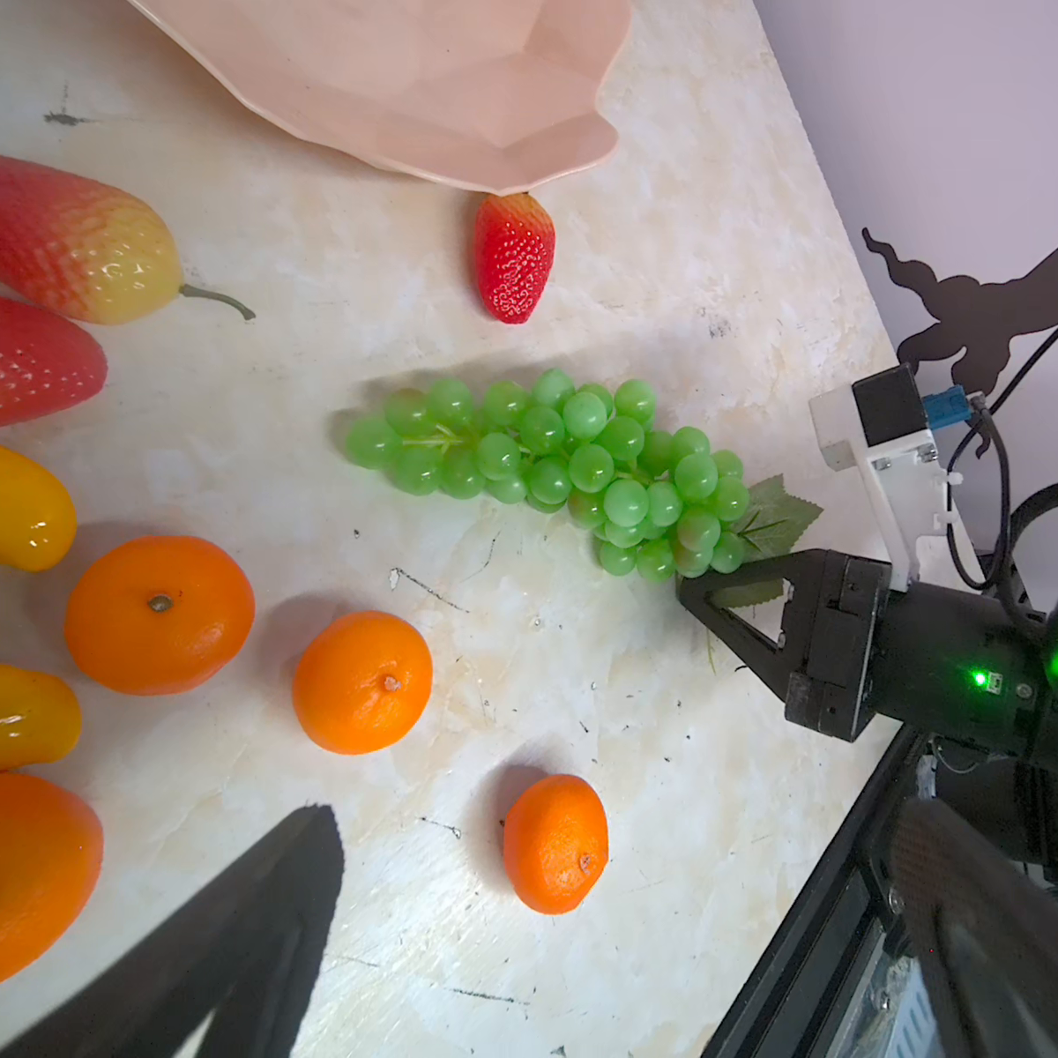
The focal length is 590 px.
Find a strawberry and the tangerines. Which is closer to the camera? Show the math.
Strawberry: at (512, 256), depth ≈ 26.9 cm
Tangerines: at (361, 683), depth ≈ 18.3 cm
Depths: 18.3 < 26.9
Closer: tangerines
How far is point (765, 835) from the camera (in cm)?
31.6
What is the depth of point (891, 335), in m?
0.650
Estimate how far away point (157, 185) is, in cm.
20.7
